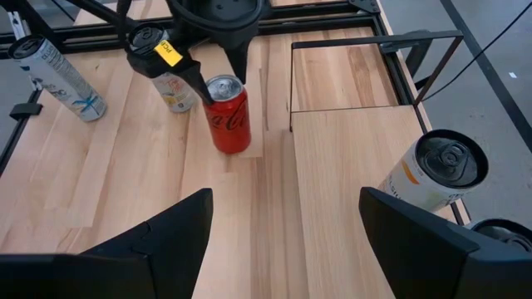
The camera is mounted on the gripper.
(1) What distance is the red can from the camera at? I need it in centimeters. A rough figure will do.
Solution: 38
(2) Sighting down the gripper, is the red can within 4 centimeters of that line?
Solution: no
